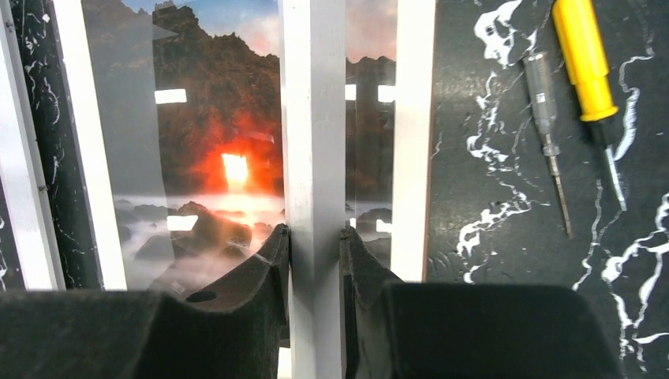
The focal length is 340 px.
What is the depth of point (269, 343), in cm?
9.1
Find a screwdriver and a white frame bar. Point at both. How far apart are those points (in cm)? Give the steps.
Screwdriver: at (535, 62), depth: about 22.2 cm
White frame bar: at (409, 118), depth: about 25.4 cm
Offset in the image plane: about 8.1 cm
Depth offset = 25.4 - 22.2 = 3.2 cm
Distance = sqrt(offset in the image plane^2 + depth offset^2) = sqrt(8.1^2 + 3.2^2) = 8.7 cm
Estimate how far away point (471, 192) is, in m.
0.26
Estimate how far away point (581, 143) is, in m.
0.24
